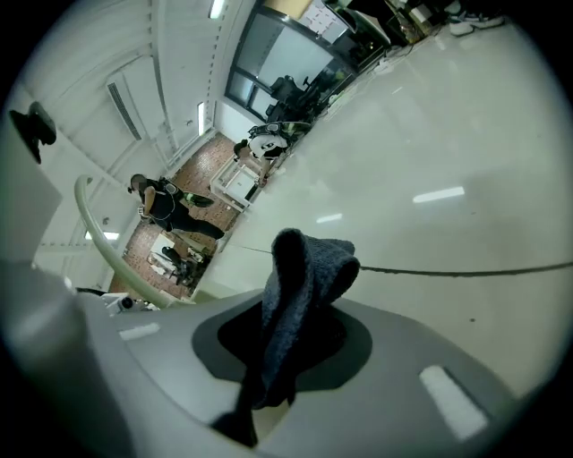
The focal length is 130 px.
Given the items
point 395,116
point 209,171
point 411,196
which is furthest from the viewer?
point 209,171

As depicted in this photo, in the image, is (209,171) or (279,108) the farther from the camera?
(209,171)

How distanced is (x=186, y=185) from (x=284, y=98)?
3.522 meters

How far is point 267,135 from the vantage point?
4.766 ft

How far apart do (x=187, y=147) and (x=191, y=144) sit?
16.2 cm

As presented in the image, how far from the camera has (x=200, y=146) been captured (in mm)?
3681

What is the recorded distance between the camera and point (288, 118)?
2.521 metres

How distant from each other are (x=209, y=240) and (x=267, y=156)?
3.126 meters

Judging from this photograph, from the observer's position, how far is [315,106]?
6.998 feet

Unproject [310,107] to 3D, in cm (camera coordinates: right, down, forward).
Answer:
(43.0, -222.7, 207.3)

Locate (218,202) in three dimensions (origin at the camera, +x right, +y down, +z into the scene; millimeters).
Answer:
(-2136, -694, 3869)

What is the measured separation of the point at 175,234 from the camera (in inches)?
114.76

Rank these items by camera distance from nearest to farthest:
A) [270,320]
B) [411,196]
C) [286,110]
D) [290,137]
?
[270,320] < [411,196] < [290,137] < [286,110]

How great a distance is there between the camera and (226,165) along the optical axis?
2008 mm

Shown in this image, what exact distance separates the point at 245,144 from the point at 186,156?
345.9 cm

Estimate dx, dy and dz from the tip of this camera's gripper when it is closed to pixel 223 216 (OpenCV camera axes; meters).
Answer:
(-1.955, -0.333, 3.804)

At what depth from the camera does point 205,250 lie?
3.308m

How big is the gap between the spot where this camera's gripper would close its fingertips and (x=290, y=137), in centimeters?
194.8

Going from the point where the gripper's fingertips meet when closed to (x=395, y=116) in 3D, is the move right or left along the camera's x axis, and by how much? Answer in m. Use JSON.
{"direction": "right", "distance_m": 0.222}

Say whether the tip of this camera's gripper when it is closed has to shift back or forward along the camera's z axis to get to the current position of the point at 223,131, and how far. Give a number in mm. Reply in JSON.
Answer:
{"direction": "forward", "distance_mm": 3808}

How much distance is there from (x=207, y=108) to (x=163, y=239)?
12.974 feet

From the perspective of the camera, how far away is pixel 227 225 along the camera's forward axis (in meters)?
3.943

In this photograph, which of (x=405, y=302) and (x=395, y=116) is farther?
(x=395, y=116)

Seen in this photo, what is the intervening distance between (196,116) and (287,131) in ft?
11.515

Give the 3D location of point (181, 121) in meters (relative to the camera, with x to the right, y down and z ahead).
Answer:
(-2.725, -2.674, 2.414)

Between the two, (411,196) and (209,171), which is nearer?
(411,196)

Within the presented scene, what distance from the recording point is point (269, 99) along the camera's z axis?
2.692 m
